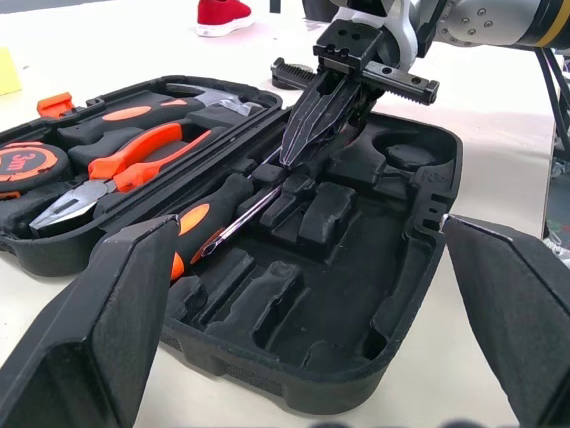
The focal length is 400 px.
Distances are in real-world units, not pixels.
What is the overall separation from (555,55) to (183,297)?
14.45 inches

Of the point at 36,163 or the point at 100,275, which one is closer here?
the point at 100,275

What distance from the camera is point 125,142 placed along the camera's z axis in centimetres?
26.3

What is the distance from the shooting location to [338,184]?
256mm

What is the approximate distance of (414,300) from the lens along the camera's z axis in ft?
0.509

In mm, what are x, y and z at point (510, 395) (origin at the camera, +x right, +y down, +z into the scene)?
(43, 34, 75)

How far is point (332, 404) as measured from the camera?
0.134m

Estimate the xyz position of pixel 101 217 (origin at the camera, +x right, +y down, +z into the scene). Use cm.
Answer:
(-8.8, 0.2, 18.7)

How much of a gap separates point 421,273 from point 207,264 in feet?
0.324

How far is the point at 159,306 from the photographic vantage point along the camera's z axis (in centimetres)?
8.7

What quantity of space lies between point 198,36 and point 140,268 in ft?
2.211

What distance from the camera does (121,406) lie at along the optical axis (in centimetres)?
6.7

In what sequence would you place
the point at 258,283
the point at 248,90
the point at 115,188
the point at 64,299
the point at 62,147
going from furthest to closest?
1. the point at 248,90
2. the point at 62,147
3. the point at 115,188
4. the point at 258,283
5. the point at 64,299

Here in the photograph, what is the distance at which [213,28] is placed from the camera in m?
0.658

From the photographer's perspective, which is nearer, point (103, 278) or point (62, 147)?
point (103, 278)

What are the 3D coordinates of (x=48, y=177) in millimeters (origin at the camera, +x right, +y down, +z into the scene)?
(-135, -21, 222)

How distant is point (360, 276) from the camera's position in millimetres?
194

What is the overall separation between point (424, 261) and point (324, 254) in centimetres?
4.8

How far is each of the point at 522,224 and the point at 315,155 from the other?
141mm

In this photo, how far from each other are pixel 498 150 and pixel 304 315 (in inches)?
10.25

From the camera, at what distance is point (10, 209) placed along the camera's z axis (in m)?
0.197

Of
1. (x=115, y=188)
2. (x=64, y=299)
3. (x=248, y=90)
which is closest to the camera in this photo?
(x=64, y=299)
